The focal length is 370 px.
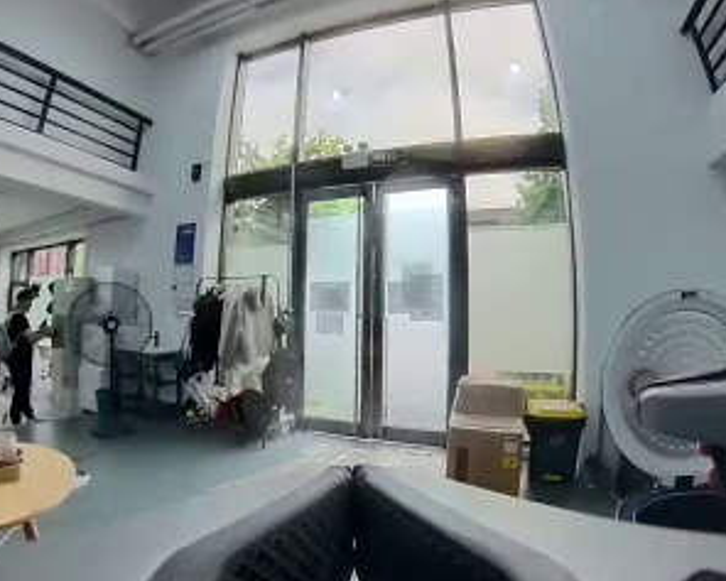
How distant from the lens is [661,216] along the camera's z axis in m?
2.759

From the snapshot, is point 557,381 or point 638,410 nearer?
point 638,410

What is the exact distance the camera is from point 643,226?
280.7 centimetres

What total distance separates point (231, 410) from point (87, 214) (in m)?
3.812

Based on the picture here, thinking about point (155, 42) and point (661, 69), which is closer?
point (661, 69)

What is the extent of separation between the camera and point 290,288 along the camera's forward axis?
3.979 metres

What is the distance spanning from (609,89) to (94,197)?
579.1 cm

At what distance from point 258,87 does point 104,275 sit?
3302mm

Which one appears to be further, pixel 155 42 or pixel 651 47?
pixel 155 42

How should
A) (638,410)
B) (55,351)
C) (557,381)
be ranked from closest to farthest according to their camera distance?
(638,410)
(557,381)
(55,351)

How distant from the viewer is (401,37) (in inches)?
157.68

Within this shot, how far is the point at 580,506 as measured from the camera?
83.72 inches

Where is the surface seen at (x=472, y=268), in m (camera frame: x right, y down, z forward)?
(1.045, -0.211, 3.497)

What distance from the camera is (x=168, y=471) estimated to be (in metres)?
2.511

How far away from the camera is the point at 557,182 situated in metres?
3.316

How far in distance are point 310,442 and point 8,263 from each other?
678.6cm

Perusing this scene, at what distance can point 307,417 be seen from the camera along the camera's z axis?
3818 mm

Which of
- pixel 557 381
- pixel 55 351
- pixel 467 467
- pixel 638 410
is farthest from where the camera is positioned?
pixel 55 351

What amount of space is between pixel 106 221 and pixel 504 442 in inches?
226.20

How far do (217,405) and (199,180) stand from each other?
270.3 cm

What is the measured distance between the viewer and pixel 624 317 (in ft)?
9.192

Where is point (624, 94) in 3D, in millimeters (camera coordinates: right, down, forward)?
(2507, -1866, 2917)

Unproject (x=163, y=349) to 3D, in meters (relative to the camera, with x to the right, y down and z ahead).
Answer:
(-2.315, 0.690, 3.977)
